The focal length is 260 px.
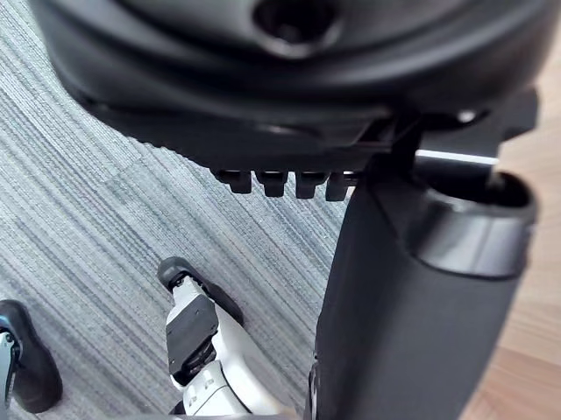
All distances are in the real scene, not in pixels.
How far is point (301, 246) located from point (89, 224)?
14.97 inches

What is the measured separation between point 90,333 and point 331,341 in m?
0.542

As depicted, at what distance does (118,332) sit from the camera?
45.6 centimetres

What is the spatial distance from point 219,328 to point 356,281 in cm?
24.3

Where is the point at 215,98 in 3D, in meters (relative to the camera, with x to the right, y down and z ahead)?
(-0.013, -0.021, 0.044)

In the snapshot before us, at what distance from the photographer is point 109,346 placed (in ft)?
1.480

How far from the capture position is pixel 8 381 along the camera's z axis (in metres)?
0.371

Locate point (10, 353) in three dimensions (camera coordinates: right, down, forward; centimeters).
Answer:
(-42.9, 20.0, 38.4)

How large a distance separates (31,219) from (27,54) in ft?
0.935

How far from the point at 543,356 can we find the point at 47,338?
716mm

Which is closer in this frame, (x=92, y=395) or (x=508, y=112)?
(x=508, y=112)

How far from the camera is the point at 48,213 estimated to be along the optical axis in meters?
0.438

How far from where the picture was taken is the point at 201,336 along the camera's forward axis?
27.4 centimetres

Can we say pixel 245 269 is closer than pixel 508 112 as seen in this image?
No

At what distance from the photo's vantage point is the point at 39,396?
15.91 inches

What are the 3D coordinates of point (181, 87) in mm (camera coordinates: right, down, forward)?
(-18, -22, 43)

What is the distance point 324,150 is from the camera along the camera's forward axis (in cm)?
6.0

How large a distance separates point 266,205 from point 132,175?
0.246m

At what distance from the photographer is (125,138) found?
1.526ft

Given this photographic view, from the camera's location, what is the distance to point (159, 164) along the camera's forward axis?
18.74 inches
